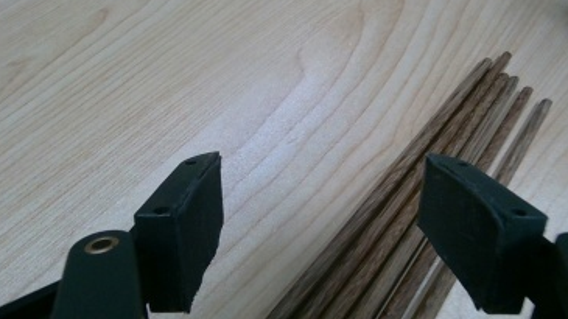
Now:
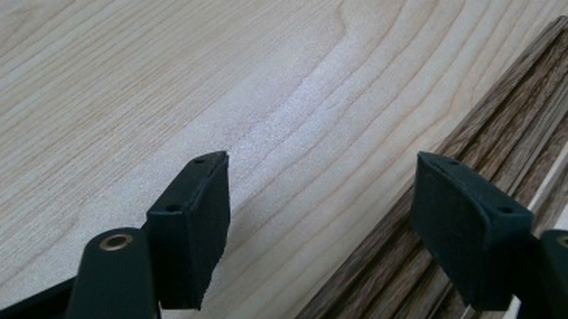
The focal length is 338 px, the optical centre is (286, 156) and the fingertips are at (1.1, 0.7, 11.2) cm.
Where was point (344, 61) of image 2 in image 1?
[302, 101]
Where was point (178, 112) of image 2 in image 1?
[156, 150]
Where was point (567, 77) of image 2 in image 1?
[490, 110]
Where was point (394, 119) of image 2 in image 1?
[345, 150]
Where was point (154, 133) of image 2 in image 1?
[136, 169]
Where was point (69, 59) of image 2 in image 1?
[59, 105]
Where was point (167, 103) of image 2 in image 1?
[147, 142]
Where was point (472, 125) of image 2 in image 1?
[410, 154]
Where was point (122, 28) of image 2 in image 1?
[107, 76]
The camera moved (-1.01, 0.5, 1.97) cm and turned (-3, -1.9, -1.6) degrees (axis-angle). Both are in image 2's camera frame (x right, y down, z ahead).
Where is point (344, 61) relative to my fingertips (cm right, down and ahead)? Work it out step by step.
Match in image 1: (302, 101)
Lens distortion: small
With the camera's turn undone = (302, 101) rotated by (3, 1.9, 1.6) degrees = (315, 83)
Disparity in x = 315 − 344 = -29 px
Pixels from centre = 315 − 286 = 29 px
Depth = (focal length × move right − pixels from centre × move ahead) / disparity = (338 × (-1.01) − 29 × 1.97) / (-29) = (-341.38 − 57.13) / (-29) = -398.51 / (-29) = 13.7 cm
Right of the camera = (x − centre x) × depth / focal length = (344 − 286) × 13.7 / 338 = 2.4 cm
Down from the camera = (y − centre y) × depth / focal length = (61 − 156) × 13.7 / 338 = -3.9 cm
From the fingertips = (right, down, depth) − fingertips = (2.4, -3.9, 13.7) − (1.1, 0.7, 11.2) = (1.3, -4.6, 2.5) cm
Between the fingers? no
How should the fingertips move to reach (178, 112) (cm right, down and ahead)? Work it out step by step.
Match in image 1: (156, 150)
Lens distortion: small
With the camera's turn undone = (156, 150) rotated by (3, 1.9, 1.6) degrees = (169, 129)
Disparity in y = 129 − 112 = 17 px
Pixels from centre = 129 − 156 = -27 px
Depth = (focal length × move down − pixels from centre × move ahead) / disparity = (338 × 0.5 − (-27) × 1.97) / 17 = (169 − (-53.19)) / 17 = 222.19 / 17 = 13.1 cm
Right of the camera = (x − centre x) × depth / focal length = (178 − 286) × 13.1 / 338 = -4.2 cm
Down from the camera = (y − centre y) × depth / focal length = (112 − 156) × 13.1 / 338 = -1.7 cm
From the fingertips = (right, down, depth) − fingertips = (-4.2, -1.7, 13.1) − (1.1, 0.7, 11.2) = (-5.3, -2.4, 1.9) cm
Between the fingers? no
